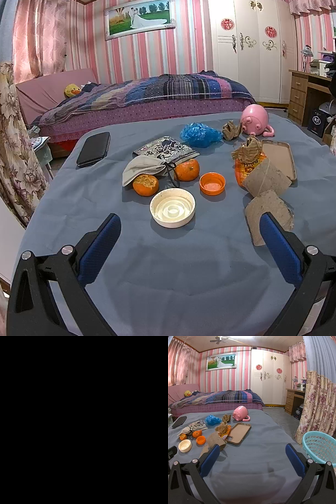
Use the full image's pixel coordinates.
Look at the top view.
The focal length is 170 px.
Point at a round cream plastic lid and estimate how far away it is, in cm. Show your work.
Location: (172, 208)
Opposite edges: (151, 213), (195, 203)
Size in pixels = sqrt((195 - 151)**2 + (213 - 203)**2) = 45 px
Real size ~ 6.2 cm
Depth = focal length * real size / size in pixels = 170 * 6.2 / 45 = 23.4 cm
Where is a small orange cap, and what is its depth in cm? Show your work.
Location: (212, 184)
Opposite edges: (199, 184), (225, 184)
Size in pixels = 225 - 199 = 26 px
Real size ~ 4.1 cm
Depth = focal length * real size / size in pixels = 170 * 4.1 / 26 = 26.8 cm
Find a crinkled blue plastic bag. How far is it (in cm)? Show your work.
Location: (200, 134)
Opposite edges: (179, 134), (222, 136)
Size in pixels = sqrt((222 - 179)**2 + (136 - 134)**2) = 43 px
Real size ~ 10.2 cm
Depth = focal length * real size / size in pixels = 170 * 10.2 / 43 = 40.3 cm
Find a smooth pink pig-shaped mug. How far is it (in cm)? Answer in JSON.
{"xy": [255, 122], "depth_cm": 40.0}
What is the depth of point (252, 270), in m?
0.153
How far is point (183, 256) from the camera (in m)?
0.176
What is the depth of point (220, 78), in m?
1.510
